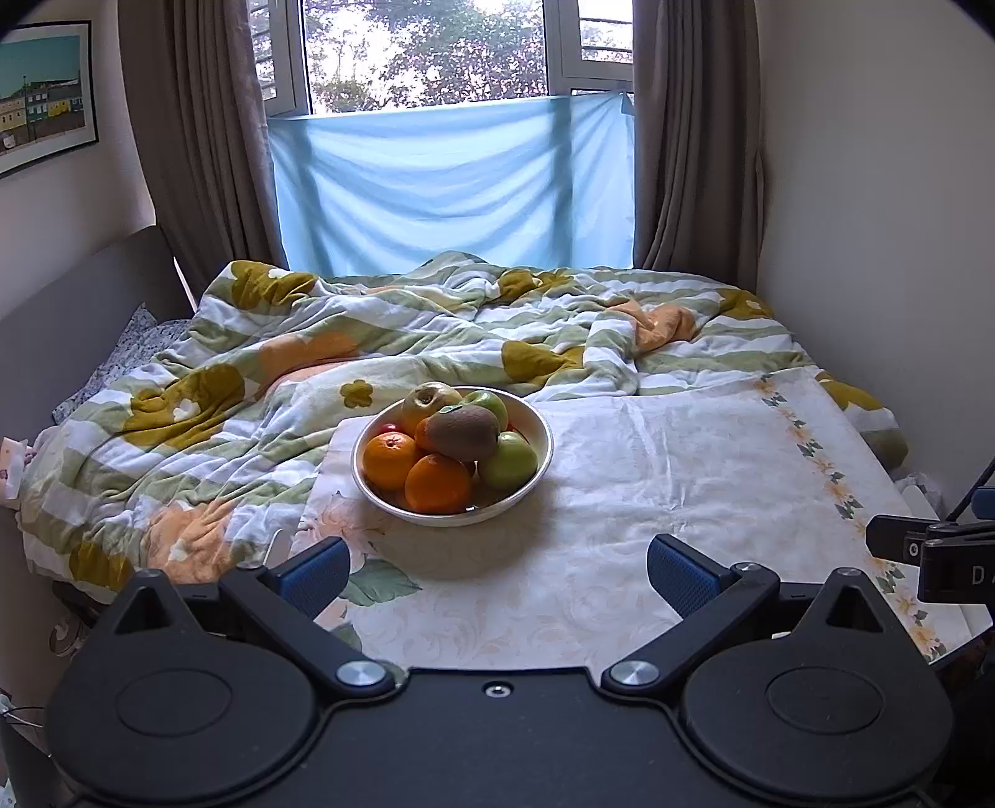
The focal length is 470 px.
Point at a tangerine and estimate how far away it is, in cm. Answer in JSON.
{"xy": [436, 486], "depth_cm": 38.7}
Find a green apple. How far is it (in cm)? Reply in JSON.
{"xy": [513, 464], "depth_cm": 40.9}
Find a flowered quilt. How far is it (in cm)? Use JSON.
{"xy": [181, 470], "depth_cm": 75.5}
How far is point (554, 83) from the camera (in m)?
1.240
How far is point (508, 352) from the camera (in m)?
0.917
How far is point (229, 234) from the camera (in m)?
1.289
